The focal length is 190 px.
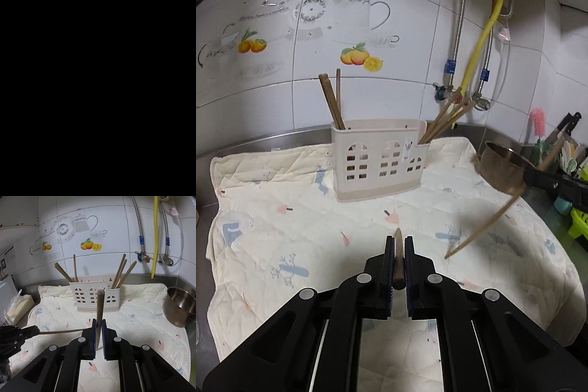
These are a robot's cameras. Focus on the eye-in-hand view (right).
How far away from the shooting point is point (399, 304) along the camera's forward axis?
207mm

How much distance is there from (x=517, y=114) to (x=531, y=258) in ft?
1.623

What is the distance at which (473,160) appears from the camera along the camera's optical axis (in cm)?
58.2

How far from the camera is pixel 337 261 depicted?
0.249 m

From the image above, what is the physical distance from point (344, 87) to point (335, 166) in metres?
0.187

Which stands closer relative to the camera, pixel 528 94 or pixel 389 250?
pixel 389 250

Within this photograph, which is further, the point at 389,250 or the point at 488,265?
the point at 488,265

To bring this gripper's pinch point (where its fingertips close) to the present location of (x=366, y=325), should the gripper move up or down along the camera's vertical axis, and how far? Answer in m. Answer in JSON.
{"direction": "down", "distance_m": 0.120}

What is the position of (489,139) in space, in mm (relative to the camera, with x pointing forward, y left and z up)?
(608, -365, 212)

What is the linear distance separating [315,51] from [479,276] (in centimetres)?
50.8

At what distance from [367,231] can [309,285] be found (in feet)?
0.430

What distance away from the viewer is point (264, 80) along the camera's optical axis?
0.249m

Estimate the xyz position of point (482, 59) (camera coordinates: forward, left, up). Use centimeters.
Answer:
(40.6, -27.3, 42.1)

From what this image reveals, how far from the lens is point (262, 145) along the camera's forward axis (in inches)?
11.93

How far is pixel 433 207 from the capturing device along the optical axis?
36.9cm

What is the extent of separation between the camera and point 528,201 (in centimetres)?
44.7

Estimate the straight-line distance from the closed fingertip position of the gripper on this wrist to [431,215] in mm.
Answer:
230

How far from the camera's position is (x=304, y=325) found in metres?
0.047

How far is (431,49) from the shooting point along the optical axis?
1.192ft

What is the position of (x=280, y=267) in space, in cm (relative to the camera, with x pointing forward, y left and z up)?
(21.9, 16.3, -10.2)

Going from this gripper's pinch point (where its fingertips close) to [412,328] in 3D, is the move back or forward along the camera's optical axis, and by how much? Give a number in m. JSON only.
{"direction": "forward", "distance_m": 0.051}

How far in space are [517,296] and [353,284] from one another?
281 mm

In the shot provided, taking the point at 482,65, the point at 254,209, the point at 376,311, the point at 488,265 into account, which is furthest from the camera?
the point at 482,65

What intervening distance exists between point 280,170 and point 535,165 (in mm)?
762

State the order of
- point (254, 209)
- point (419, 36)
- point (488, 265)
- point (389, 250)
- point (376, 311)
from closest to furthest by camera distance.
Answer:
point (376, 311) → point (389, 250) → point (488, 265) → point (254, 209) → point (419, 36)

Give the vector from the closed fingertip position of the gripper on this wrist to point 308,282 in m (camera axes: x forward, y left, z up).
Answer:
(0.083, 0.119, -0.082)
